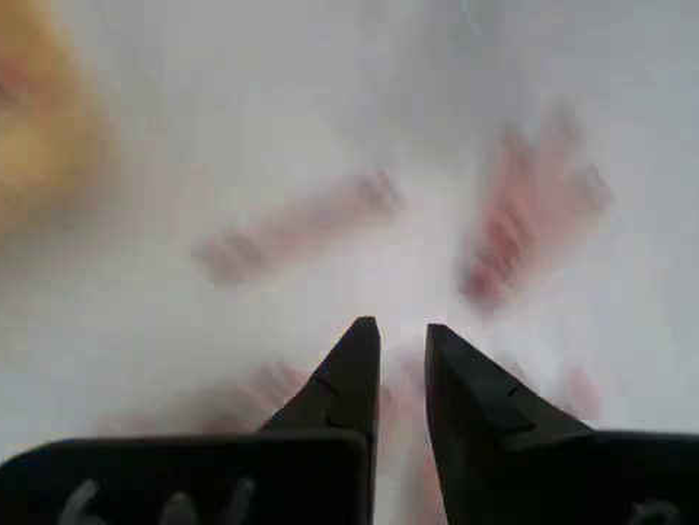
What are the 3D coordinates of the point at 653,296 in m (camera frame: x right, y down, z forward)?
(0.160, 0.018, 0.245)

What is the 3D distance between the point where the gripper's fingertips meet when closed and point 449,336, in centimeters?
1.7

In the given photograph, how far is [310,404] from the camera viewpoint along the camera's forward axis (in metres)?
0.066

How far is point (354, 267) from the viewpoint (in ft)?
0.732

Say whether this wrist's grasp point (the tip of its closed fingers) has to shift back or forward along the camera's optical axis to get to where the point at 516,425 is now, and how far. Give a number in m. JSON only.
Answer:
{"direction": "back", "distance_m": 0.047}

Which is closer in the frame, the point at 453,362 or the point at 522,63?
the point at 453,362

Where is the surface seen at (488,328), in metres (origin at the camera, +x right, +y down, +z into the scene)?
(0.066, 0.031, 0.223)

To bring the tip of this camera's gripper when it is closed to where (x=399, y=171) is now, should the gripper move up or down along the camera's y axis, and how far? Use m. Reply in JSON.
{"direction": "up", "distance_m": 0.066}

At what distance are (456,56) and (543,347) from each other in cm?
16.9

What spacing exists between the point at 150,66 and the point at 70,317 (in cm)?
13.0

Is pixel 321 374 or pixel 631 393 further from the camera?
pixel 631 393

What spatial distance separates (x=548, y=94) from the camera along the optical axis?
274mm

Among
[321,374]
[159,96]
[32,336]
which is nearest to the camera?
[321,374]

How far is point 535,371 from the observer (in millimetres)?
220

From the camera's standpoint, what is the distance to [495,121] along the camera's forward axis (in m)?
0.263

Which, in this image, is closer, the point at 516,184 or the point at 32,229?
the point at 32,229

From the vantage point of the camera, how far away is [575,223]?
0.251 metres

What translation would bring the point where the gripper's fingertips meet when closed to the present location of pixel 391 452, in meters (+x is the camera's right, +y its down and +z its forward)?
(0.005, 0.060, 0.088)

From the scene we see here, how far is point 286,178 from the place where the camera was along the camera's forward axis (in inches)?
9.18

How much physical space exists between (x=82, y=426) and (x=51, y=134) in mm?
124

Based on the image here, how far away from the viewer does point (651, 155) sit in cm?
27.6

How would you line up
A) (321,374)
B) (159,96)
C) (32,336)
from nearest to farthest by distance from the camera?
(321,374)
(32,336)
(159,96)

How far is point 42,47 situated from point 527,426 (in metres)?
0.250

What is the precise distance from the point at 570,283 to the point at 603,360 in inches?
1.60

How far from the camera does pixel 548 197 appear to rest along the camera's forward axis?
253 mm

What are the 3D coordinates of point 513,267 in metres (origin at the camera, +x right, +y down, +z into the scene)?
(0.082, 0.003, 0.236)

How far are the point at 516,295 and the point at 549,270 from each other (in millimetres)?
25
